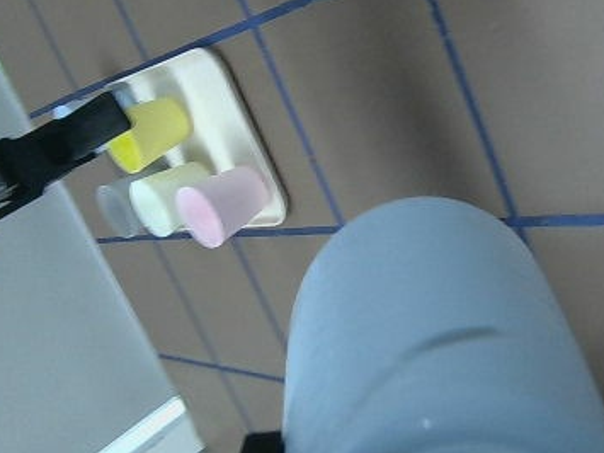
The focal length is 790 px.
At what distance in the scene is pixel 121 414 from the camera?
183.1 cm

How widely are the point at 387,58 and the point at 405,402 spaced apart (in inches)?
23.55

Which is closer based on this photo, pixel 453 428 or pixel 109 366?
pixel 453 428

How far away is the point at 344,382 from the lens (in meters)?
0.130

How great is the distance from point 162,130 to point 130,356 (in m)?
0.971

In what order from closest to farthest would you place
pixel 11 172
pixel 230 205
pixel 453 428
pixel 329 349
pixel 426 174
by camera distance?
1. pixel 453 428
2. pixel 329 349
3. pixel 11 172
4. pixel 426 174
5. pixel 230 205

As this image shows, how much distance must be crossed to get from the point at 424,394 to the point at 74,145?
0.929 feet

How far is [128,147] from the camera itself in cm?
97.9

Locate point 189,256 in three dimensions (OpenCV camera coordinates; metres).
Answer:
(-0.162, 0.043, 1.182)

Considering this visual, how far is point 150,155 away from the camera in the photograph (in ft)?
3.216

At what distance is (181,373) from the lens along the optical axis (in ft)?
4.785

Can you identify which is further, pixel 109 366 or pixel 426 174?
pixel 109 366

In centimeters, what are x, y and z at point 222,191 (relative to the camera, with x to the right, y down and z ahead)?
(-8.8, -3.9, 89.2)

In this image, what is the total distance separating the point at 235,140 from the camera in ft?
3.047

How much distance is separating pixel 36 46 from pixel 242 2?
545mm

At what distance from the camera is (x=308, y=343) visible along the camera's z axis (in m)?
0.156

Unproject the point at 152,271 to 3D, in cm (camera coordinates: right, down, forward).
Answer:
(-24.0, 7.2, 132.3)

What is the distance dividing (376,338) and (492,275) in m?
0.029

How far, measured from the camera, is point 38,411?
5.699 feet

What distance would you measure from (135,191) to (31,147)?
66.9 centimetres

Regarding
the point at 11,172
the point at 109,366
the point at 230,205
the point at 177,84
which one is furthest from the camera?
the point at 109,366

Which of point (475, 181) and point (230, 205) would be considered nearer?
point (475, 181)

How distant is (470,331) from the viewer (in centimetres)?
12.9
